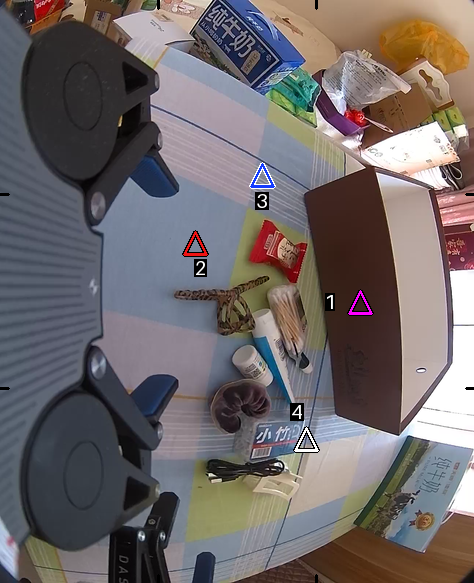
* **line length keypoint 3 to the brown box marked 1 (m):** 0.203
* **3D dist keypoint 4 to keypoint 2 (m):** 0.316
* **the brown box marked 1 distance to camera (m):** 0.316
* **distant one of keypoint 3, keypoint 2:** keypoint 3
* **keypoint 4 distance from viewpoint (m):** 0.351
